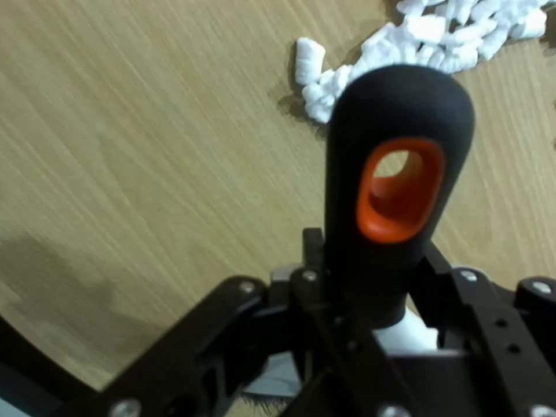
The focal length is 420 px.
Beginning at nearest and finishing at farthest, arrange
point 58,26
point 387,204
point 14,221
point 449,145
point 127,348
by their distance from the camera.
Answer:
point 449,145 → point 387,204 → point 58,26 → point 14,221 → point 127,348

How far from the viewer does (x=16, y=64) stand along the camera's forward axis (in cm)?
28.9

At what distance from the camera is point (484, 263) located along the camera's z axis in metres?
0.40

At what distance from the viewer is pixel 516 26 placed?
0.992 ft

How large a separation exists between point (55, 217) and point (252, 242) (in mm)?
159

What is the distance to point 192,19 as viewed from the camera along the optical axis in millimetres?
287

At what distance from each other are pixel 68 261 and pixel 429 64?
327mm

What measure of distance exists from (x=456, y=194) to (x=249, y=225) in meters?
0.18

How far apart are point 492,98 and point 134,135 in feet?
0.91

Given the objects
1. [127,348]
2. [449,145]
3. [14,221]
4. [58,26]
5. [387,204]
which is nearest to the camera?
[449,145]

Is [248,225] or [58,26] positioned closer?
[58,26]

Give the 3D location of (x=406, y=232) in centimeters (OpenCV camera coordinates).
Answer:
(3.8, 0.7, 12.4)

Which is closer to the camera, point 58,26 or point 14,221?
point 58,26

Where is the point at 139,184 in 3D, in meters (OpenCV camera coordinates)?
(-0.109, -0.019, 0.337)

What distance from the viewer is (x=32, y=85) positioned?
296 mm

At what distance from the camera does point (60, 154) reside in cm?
32.0

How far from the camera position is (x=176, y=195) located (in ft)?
1.13

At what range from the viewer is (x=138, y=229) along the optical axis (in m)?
0.35

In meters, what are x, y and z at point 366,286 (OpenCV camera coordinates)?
(0.029, 0.026, 0.139)

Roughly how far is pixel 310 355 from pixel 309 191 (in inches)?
10.00

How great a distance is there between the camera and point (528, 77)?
325mm

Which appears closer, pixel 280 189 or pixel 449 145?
pixel 449 145

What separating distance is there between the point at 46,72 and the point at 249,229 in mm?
188
